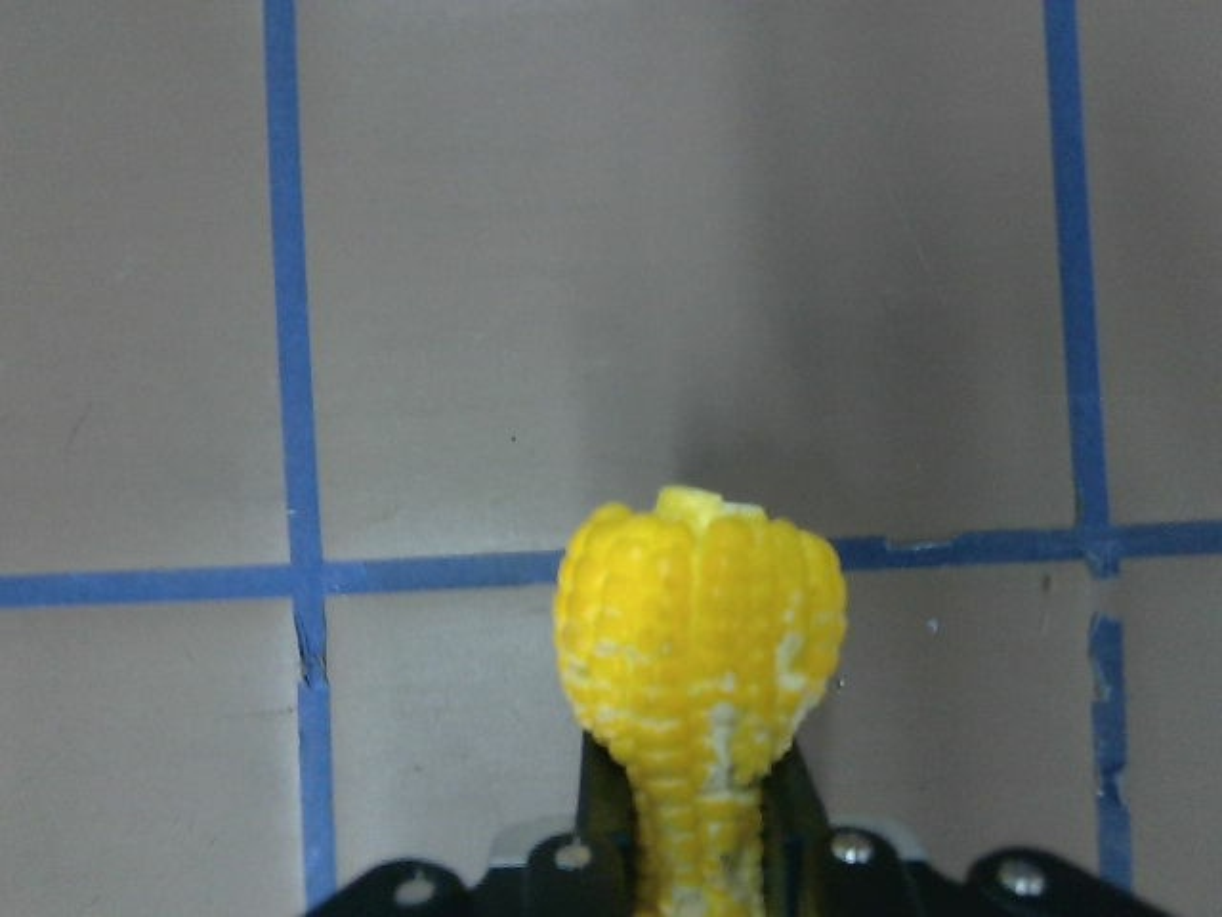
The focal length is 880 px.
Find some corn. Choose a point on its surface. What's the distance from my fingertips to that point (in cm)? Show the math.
Where the fingertips would meet: pixel (684, 779), depth ≈ 16.0 cm
Corn: pixel (697, 606), depth ≈ 14.0 cm
Forward = object depth - fingertip depth = 14.0 - 16.0 = -2.0 cm
Right of the fingertips ≈ 0.1 cm
Down from the fingertips ≈ -3.5 cm
Distance = √(forward² + right² + down²) = √((-2.0)² + 0.1² + (-3.5)²) = 4.0 cm
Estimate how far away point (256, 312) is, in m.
0.278
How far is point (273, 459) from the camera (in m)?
0.277
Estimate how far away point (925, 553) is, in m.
0.270
